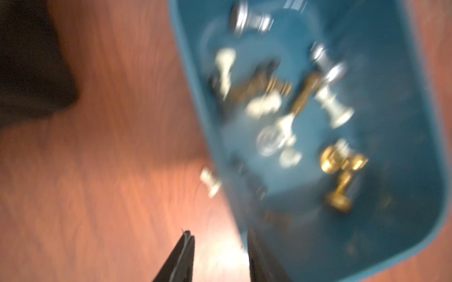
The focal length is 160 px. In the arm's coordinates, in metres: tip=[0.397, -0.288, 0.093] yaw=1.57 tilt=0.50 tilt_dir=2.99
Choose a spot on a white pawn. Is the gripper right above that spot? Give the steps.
White pawn: pixel (225, 59)
Where the gripper would land: (217, 193)
Offset right in the picture ≈ 0.007 m
Offset up in the picture ≈ 0.133 m
Picture right, in the arm's axes = (cos(yaw), sin(yaw)) = (cos(1.57), sin(1.57)) = (0.001, 1.000)
Picture up, in the arm's axes = (-sin(yaw), cos(yaw)) = (-1.000, 0.001)
Move = offset right × picture right + offset up × picture up = 0.007 × (0.001, 1.000) + 0.133 × (-1.000, 0.001) = (-0.133, 0.007) m
New position = tip + move = (0.397, -0.288) + (-0.133, 0.007) = (0.264, -0.281) m
Length of the move = √((-0.133)² + 0.007²) = 0.133 m
Lined up (within 0.02 m)? 0.133 ≥ 0.02, so no
